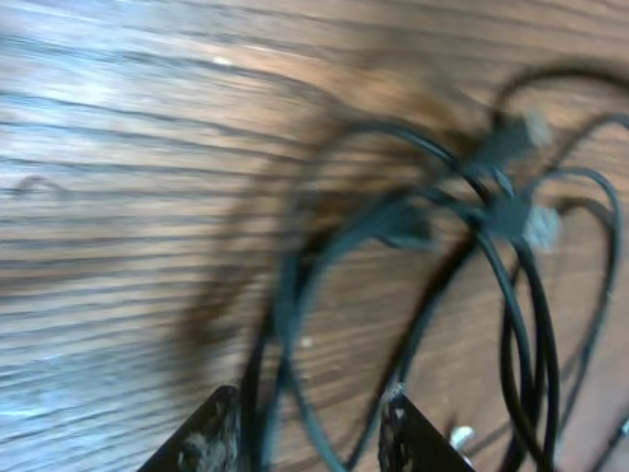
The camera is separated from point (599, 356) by 0.336 m.
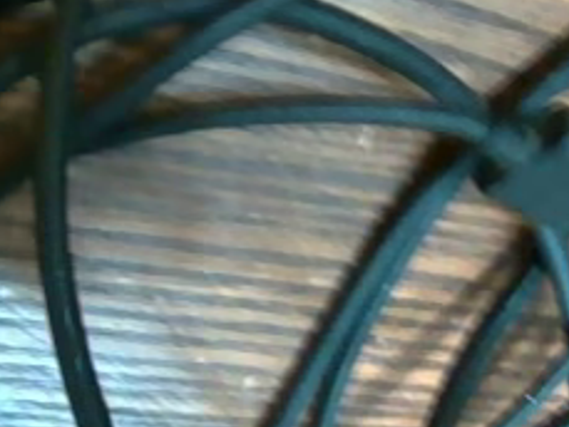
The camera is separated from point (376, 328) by 0.134 m.
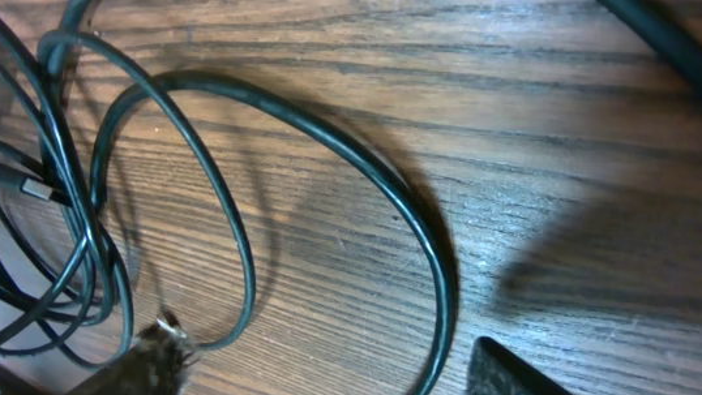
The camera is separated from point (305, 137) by 0.103 m.
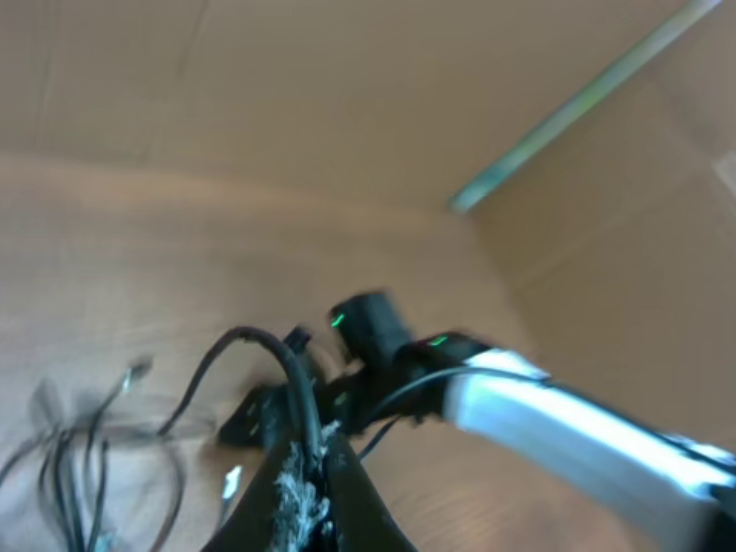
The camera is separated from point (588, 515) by 0.895 m.
